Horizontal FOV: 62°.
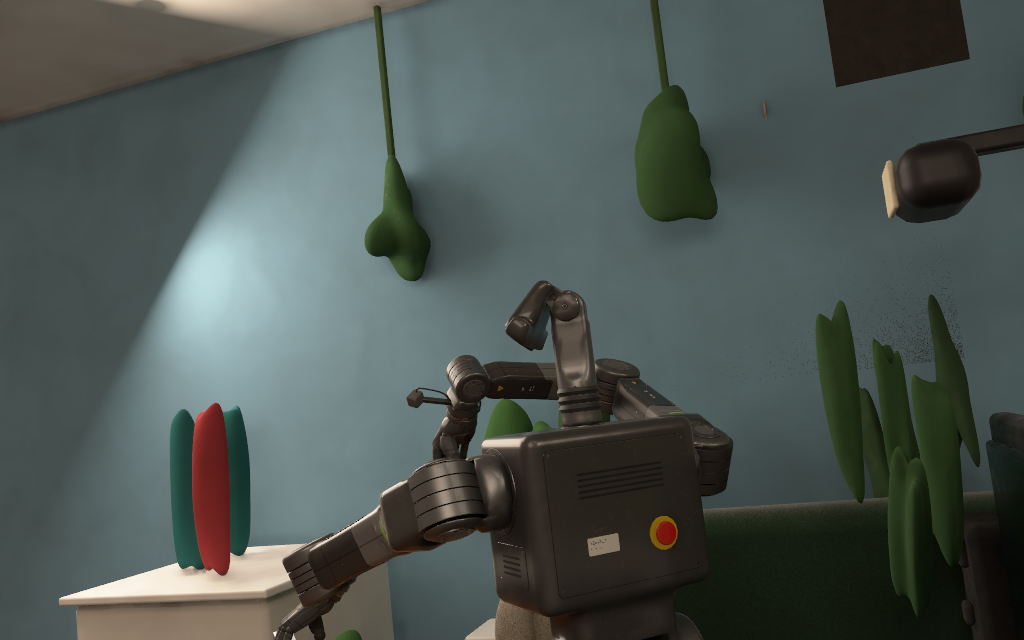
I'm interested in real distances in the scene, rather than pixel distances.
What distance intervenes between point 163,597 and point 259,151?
6.888 feet

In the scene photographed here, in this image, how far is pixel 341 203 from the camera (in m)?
3.871

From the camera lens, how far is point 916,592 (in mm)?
2062

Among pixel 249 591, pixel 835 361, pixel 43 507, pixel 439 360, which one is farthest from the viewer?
pixel 43 507

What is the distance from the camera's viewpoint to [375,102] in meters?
3.842

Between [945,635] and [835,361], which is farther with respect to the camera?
[945,635]

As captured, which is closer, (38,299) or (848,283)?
(848,283)

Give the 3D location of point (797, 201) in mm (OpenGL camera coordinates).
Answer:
(1072, 445, -3210)

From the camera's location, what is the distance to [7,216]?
4554 millimetres

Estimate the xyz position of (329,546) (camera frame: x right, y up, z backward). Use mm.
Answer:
(-281, -349, -1316)

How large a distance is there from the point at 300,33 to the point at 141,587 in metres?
2.480

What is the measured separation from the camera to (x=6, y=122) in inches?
180.94

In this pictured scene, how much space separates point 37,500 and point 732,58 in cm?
395.3

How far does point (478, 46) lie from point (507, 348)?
51.60 inches

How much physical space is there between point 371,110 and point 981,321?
2.607 m

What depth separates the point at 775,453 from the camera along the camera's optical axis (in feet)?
10.447

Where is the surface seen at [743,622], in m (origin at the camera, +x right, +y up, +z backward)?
(0.727, -0.949, -2.684)

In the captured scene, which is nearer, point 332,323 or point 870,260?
point 870,260

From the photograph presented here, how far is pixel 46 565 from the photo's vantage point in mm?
4325

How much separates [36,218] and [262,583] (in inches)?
108.22

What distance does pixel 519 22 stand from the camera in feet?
11.911

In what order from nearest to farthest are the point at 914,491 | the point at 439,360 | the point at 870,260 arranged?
the point at 914,491 → the point at 870,260 → the point at 439,360

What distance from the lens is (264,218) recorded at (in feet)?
13.142
